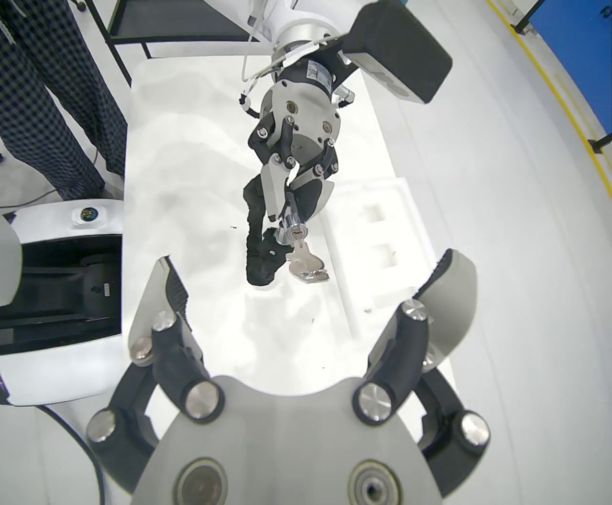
I want to know how far the spot at (404, 243) is from the camera. (Unit: mm) A rough figure will do.
472 mm.
Give me the depth of the spot at (303, 130). (Unit: mm) A rough figure will do.
203 mm.
For this image, is the spot at (232, 190) less than 300 mm away from the camera? Reply YES or NO.
NO.
